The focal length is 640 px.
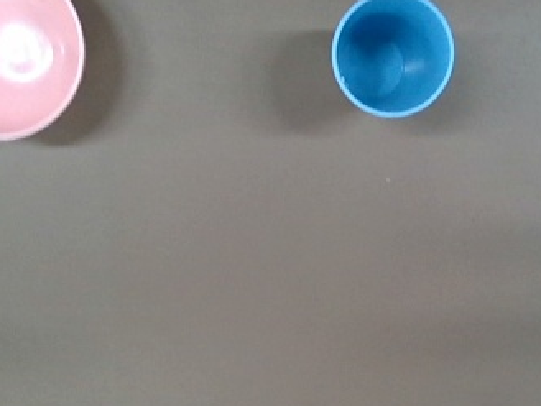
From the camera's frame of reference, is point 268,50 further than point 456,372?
No

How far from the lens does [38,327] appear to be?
0.571 meters

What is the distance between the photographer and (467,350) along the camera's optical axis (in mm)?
571

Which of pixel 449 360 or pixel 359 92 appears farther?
pixel 449 360

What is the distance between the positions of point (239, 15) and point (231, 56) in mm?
33

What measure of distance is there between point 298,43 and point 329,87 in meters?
0.044

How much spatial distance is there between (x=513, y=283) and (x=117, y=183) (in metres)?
0.362

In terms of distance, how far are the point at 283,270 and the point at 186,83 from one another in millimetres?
179

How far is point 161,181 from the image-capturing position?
55.2 cm

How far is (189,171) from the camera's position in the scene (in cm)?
55.1

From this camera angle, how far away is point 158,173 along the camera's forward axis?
1.808ft

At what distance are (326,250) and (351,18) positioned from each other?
0.202 metres

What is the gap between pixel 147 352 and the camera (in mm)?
573

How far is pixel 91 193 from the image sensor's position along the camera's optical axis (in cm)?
55.4

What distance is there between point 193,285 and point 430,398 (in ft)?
0.802

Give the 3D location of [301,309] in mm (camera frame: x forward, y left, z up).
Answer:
(566, -28, -96)

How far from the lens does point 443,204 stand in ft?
1.812

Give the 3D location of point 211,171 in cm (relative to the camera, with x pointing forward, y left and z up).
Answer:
(55.0, 5.0, 2.6)

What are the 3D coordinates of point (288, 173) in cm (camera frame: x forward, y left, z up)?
(55.0, -1.6, 2.5)

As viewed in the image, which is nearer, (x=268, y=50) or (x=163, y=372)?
(x=268, y=50)

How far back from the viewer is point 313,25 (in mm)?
532
